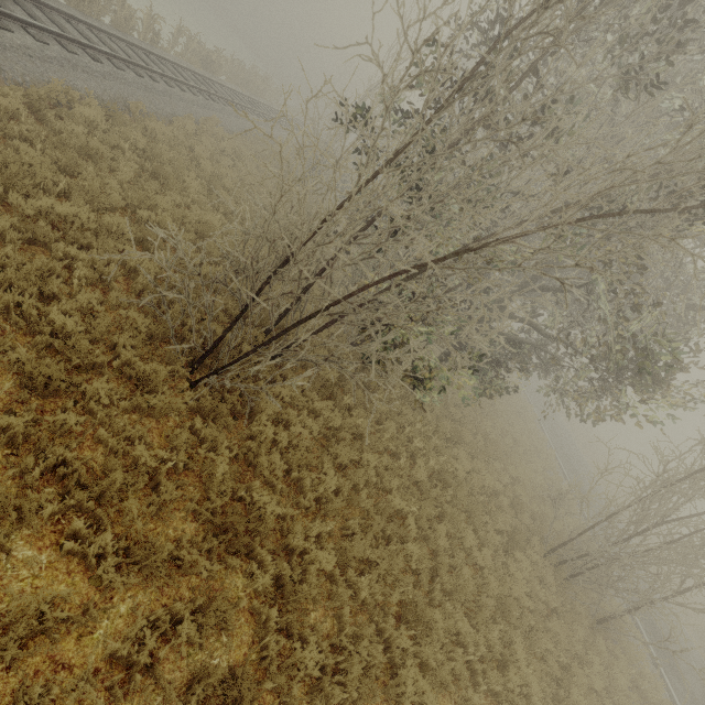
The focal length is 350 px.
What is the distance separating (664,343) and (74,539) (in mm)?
9808

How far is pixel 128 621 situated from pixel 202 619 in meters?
0.79

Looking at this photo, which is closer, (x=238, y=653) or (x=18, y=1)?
(x=238, y=653)

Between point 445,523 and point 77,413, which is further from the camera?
point 445,523

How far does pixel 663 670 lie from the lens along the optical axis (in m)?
13.0

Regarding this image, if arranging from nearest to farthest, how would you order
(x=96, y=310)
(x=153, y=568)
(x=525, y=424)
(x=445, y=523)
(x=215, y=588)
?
1. (x=153, y=568)
2. (x=215, y=588)
3. (x=96, y=310)
4. (x=445, y=523)
5. (x=525, y=424)

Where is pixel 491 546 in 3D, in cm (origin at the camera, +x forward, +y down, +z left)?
(1015, 560, -401)

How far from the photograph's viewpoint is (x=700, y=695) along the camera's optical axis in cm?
1366

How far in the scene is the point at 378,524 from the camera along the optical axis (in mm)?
7746

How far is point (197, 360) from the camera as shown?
6.73 m

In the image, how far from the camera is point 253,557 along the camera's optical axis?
538 centimetres

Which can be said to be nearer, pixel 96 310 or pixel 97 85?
pixel 96 310

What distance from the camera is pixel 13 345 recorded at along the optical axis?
4.83 metres

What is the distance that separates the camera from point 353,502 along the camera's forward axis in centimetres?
725

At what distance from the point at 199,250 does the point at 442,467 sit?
9.55 metres

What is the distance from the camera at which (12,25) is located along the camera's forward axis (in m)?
9.08

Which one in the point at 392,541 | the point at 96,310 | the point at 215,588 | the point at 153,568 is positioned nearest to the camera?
the point at 153,568

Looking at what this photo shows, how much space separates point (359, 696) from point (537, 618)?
21.5ft

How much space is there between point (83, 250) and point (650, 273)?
652 inches

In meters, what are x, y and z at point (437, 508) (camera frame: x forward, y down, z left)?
(9.92, 4.39, -2.40)
